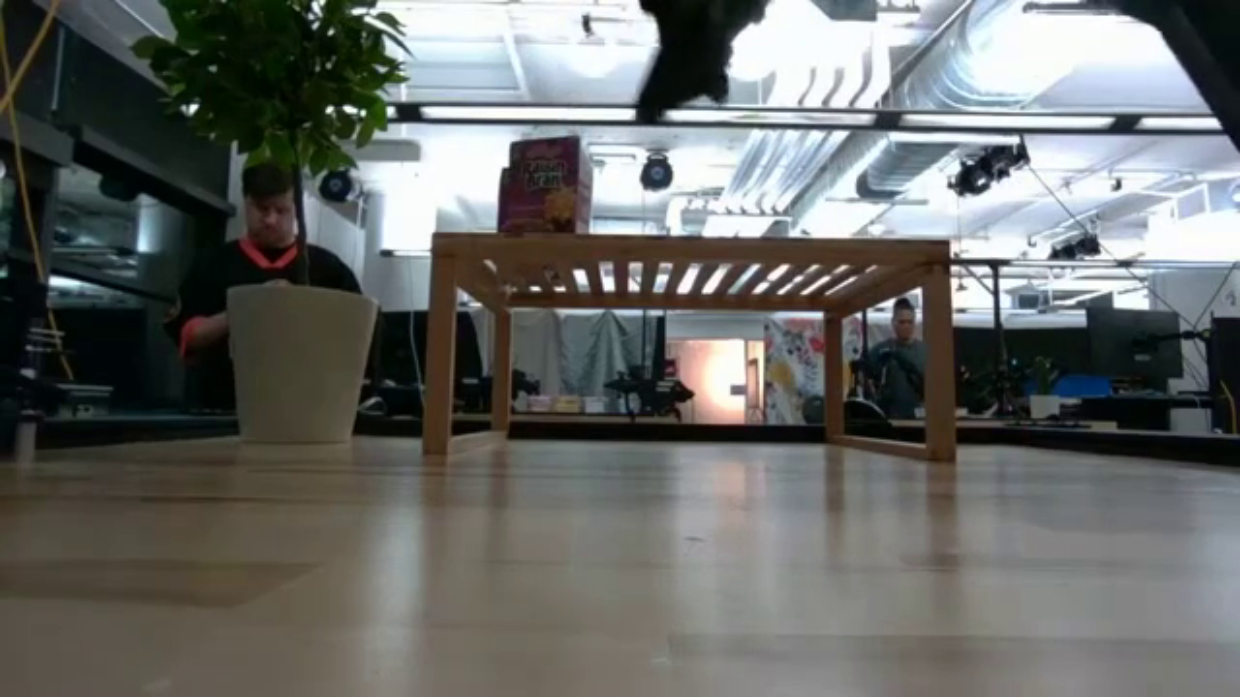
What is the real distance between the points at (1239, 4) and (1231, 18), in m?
0.009
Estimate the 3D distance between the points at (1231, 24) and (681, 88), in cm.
38.7
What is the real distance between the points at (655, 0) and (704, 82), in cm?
8.8
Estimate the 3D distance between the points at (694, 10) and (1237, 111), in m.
0.380
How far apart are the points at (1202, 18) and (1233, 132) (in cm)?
7.8
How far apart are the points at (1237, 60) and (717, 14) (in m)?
0.341
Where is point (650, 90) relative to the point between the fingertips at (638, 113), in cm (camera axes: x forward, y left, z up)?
-2.0, -1.0, 1.3
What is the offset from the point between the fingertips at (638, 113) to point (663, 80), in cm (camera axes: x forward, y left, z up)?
-2.6, -2.2, 2.0
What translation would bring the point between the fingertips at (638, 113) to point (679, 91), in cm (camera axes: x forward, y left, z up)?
0.7, -3.8, 2.3
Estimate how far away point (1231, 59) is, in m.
0.403
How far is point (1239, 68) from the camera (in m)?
0.401
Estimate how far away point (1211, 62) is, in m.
0.412
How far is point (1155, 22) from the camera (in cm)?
44.9
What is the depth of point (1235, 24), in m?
0.404
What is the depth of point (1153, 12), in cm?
44.4
